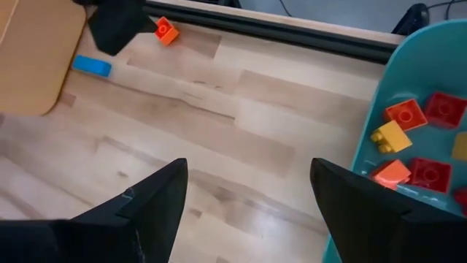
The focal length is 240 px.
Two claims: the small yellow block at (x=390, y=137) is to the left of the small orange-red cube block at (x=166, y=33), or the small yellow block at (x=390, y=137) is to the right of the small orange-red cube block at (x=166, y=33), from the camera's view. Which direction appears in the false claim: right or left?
left

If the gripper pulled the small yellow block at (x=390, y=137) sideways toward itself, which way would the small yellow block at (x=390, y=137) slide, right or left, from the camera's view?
left

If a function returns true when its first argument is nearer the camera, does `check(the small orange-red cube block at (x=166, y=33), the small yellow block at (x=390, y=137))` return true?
no

